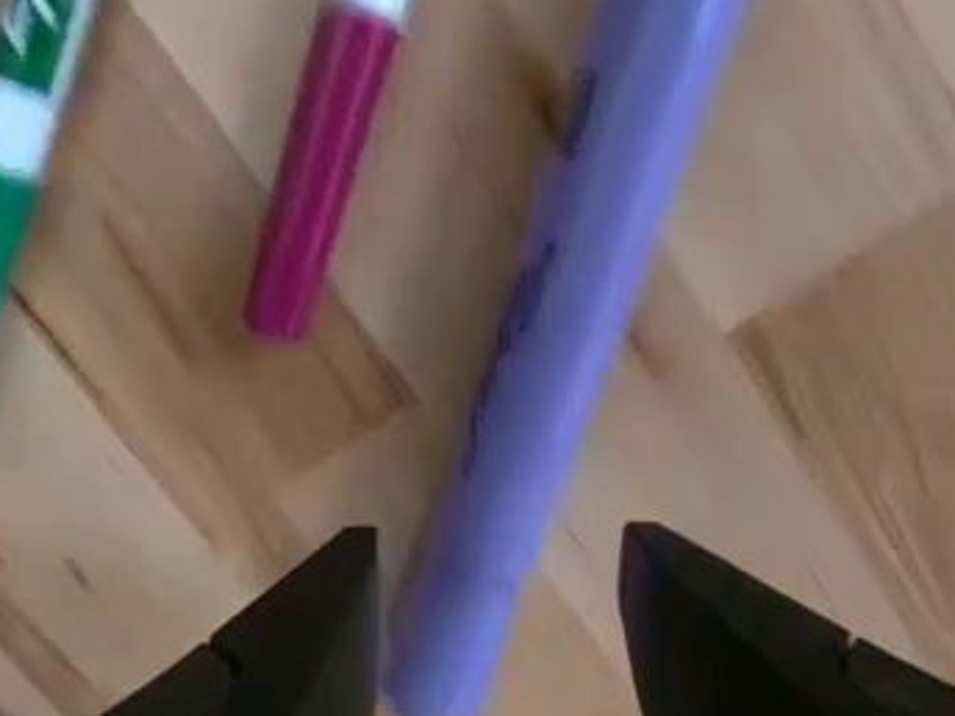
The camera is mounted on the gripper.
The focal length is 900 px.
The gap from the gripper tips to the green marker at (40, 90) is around four inches.
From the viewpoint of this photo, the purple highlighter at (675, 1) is four inches away.
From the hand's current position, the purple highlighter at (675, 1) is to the right.
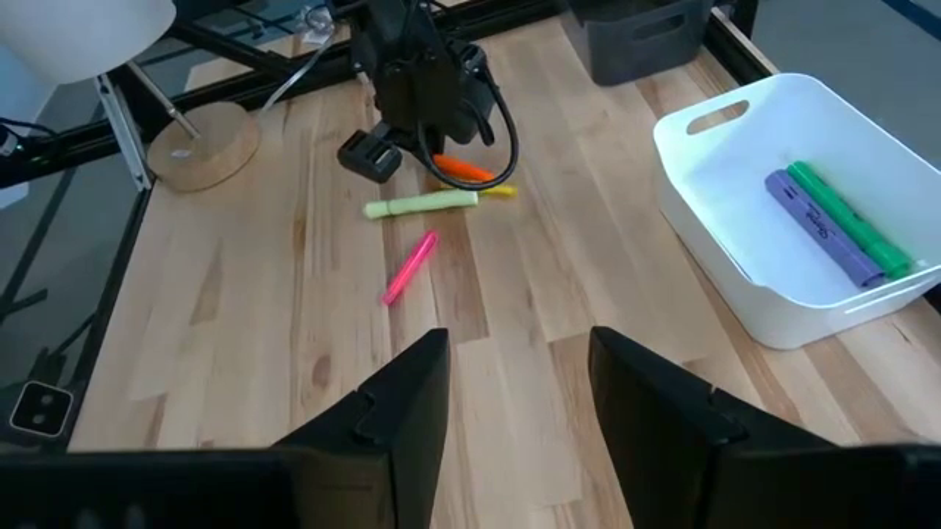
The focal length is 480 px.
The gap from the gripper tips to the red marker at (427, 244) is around fourteen inches.
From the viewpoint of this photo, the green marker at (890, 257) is thirteen inches away.
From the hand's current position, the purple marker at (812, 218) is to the right.
